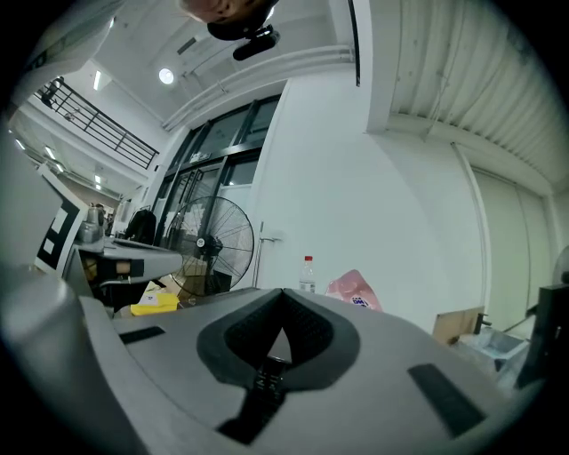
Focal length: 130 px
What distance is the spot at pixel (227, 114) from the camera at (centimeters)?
297.8 centimeters
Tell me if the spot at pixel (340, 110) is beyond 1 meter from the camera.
yes
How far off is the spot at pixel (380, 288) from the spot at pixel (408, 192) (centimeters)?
81.0 centimeters
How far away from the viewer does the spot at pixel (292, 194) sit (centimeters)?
118.8 centimeters
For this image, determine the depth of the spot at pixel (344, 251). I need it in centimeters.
93.5 centimeters
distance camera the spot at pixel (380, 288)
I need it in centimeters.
78.4 centimeters
